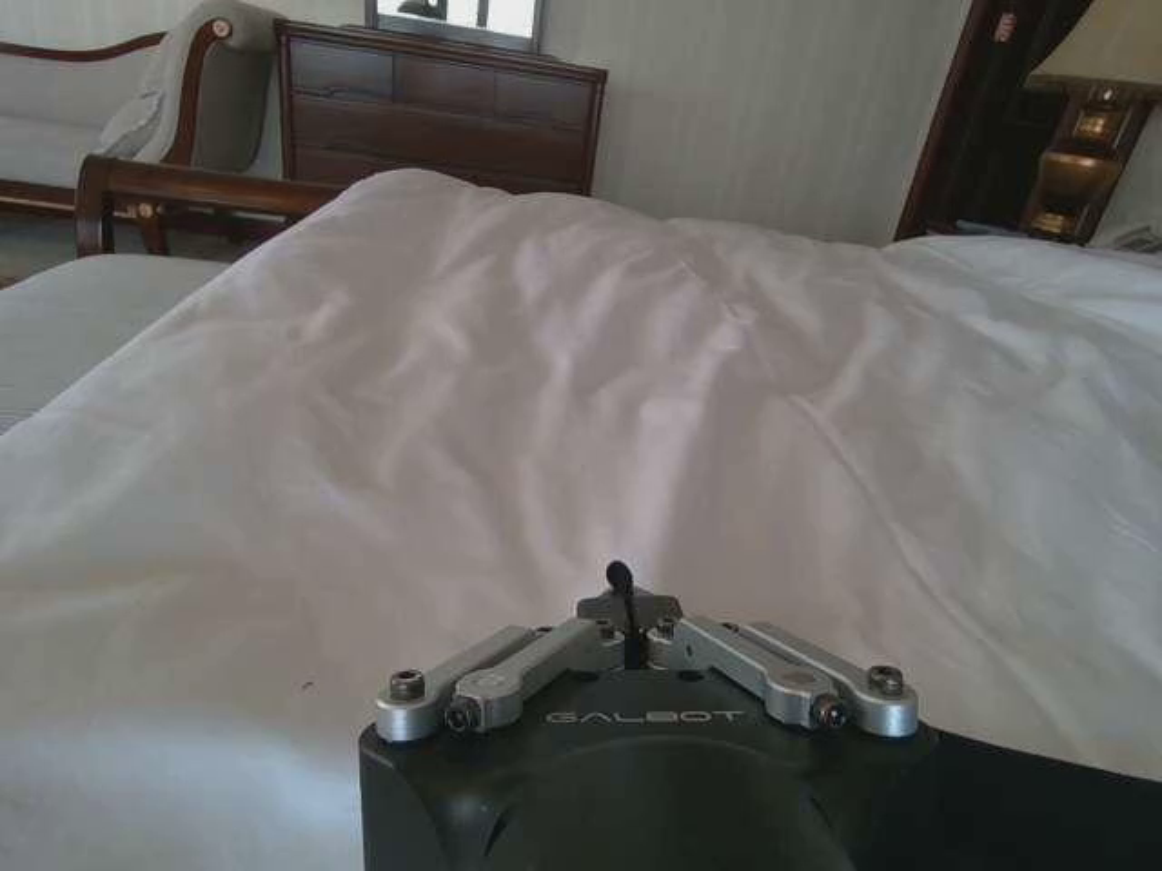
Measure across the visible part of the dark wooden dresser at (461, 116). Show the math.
Real span ~ 113.2 cm
Edges: (282, 99), (598, 130)
Apparent span = sqrt((598 - 282)**2 + (130 - 99)**2) = 318 px
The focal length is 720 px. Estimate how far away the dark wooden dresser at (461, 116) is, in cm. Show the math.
Distance from the camera = focal length * real span / apparent span = 720 * 113.2 / 318 = 256.3 cm
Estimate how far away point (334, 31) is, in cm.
243.9
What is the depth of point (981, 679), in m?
0.30
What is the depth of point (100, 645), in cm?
22.6
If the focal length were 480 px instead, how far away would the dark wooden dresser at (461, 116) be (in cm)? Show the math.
Distance from the camera = focal length * real span / apparent span = 480 * 113.2 / 318 = 170.9 cm
